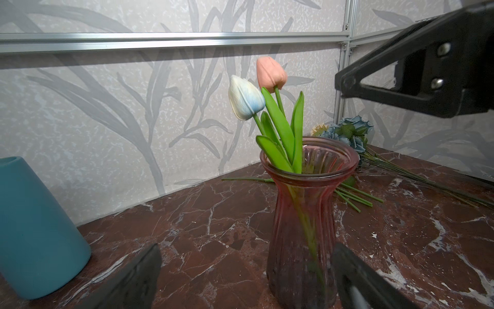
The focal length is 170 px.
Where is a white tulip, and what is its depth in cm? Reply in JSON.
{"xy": [247, 101], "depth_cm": 17.2}
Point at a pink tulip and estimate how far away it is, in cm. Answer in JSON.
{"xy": [271, 74], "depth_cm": 19.3}
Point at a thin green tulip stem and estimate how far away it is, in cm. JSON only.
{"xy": [350, 187], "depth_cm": 47.1}
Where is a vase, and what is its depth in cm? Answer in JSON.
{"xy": [299, 269], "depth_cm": 21.0}
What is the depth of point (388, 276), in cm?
27.4
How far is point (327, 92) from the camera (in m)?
0.786
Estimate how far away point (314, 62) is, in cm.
70.1
